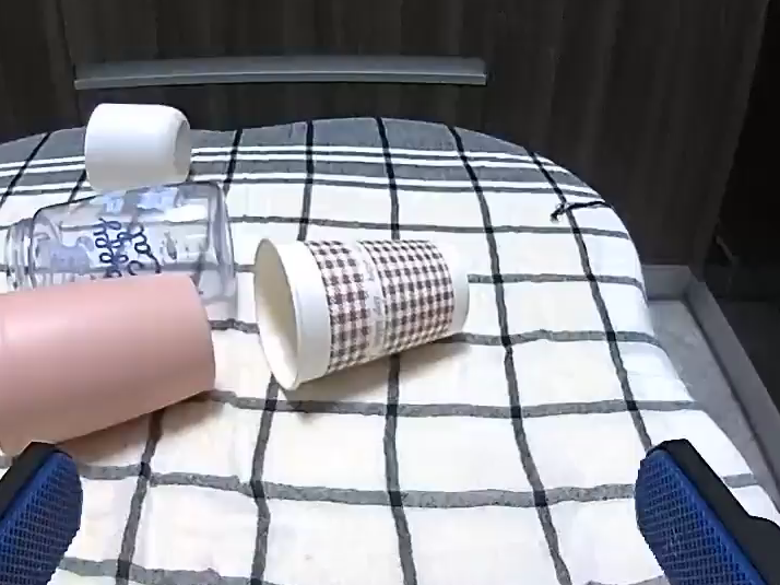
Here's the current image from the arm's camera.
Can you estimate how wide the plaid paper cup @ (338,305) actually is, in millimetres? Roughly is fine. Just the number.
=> 57
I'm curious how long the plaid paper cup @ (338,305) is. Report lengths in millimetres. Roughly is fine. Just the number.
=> 108
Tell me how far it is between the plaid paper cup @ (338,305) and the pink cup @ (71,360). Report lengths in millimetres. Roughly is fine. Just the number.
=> 119
